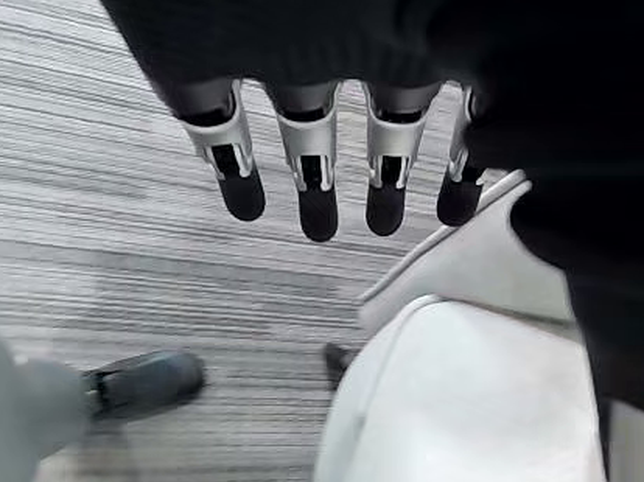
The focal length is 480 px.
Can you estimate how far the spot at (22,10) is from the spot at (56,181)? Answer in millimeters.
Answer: Estimated: 250 mm.
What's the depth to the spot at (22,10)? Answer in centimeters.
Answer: Somewhere near 70.5 cm.
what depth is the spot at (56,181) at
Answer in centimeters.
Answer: Close to 64.0 cm.
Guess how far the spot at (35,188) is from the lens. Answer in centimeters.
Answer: The camera is 63.1 cm from the spot at (35,188).
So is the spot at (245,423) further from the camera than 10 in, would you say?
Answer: Yep
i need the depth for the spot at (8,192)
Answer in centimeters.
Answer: About 62.2 cm from the camera.
